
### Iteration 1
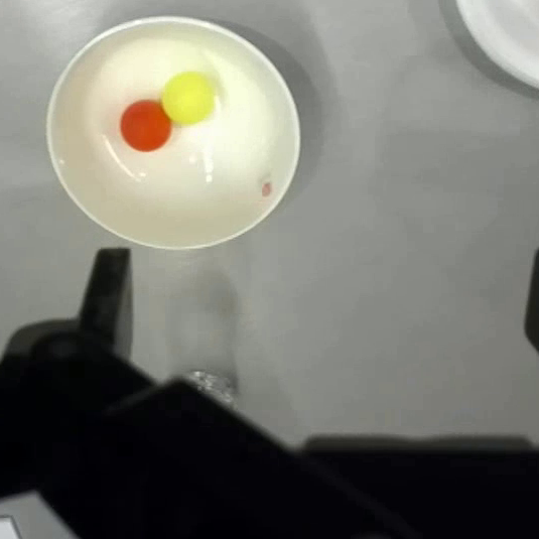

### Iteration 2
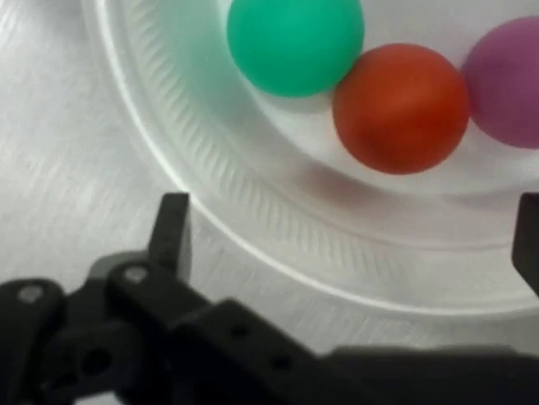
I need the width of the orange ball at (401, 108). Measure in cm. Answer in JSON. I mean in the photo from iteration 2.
{"estimate_cm": 3.7}
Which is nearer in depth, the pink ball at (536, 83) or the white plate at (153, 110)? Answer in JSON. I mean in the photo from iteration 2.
{"estimate": "pink ball"}
